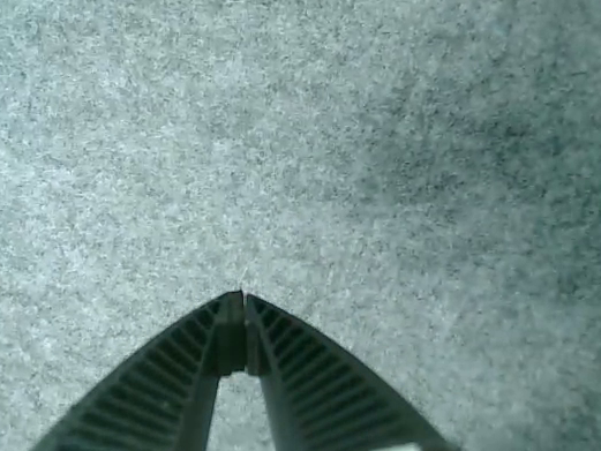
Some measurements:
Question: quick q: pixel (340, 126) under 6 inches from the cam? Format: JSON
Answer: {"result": false}

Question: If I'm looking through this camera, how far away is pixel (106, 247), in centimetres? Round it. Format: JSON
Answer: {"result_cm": 21}

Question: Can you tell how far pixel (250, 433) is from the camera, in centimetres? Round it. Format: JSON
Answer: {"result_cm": 23}

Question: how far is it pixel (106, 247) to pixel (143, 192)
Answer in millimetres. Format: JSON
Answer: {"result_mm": 29}

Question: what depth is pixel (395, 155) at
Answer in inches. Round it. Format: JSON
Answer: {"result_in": 8}

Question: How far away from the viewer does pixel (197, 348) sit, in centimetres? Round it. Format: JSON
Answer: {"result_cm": 11}

